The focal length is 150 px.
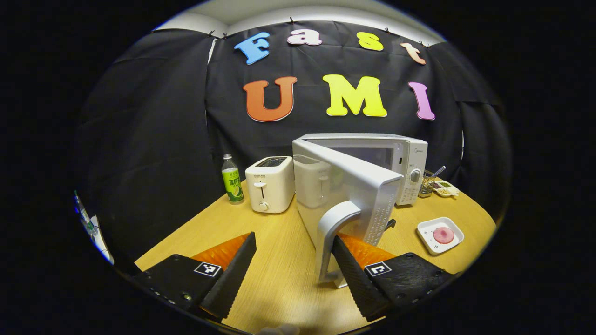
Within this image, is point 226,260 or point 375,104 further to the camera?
point 375,104

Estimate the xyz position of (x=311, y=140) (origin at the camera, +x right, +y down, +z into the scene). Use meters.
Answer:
(0.039, -0.090, 0.396)

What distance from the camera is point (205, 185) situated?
0.75 m

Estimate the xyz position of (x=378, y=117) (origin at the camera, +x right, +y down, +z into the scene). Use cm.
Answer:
(45.6, -32.9, 69.4)

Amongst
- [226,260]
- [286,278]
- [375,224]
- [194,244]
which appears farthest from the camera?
[194,244]

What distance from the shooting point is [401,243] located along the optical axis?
244 mm

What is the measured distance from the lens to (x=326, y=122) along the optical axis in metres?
0.73

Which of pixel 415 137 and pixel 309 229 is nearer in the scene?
pixel 309 229

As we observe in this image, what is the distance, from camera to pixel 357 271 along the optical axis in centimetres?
7.0

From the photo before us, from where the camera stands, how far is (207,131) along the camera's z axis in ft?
2.39

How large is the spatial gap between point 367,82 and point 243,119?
0.75 m

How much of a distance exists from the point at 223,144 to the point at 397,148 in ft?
2.78

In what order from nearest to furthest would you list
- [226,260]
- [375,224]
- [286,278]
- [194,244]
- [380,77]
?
[226,260], [375,224], [286,278], [194,244], [380,77]

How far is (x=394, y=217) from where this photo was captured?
0.36 metres

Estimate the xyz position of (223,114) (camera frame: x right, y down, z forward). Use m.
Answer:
(-0.419, -0.356, 0.725)

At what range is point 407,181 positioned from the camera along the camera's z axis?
36.3 centimetres

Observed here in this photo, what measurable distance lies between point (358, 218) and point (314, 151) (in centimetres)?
14.1

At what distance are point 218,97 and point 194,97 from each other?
152 mm

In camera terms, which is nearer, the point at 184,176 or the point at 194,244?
the point at 194,244

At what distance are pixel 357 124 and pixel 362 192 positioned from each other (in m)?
0.73

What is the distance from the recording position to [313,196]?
266 mm

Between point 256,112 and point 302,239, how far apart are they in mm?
722

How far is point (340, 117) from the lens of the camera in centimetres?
72.2
